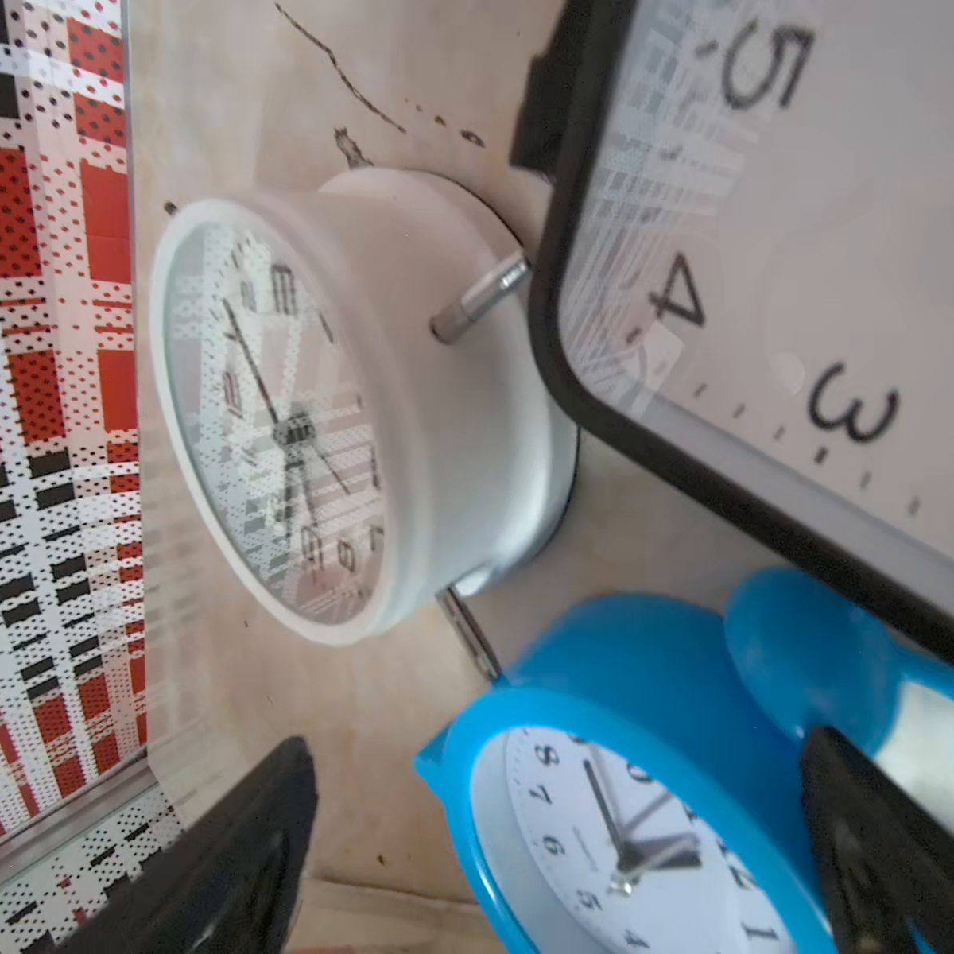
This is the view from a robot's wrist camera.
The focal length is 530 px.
sideways move needed to align with the white round clock located at 307,412? Roughly is fine.
Left by 6cm.

How much should the hand move in the plane perpendicular to the gripper's axis to point right at the black-framed clock located at 935,331? Roughly is fine.
Right by 5cm, up by 7cm.

Let me know the depth of the white round clock located at 307,412. Roughly is fine.
13cm.

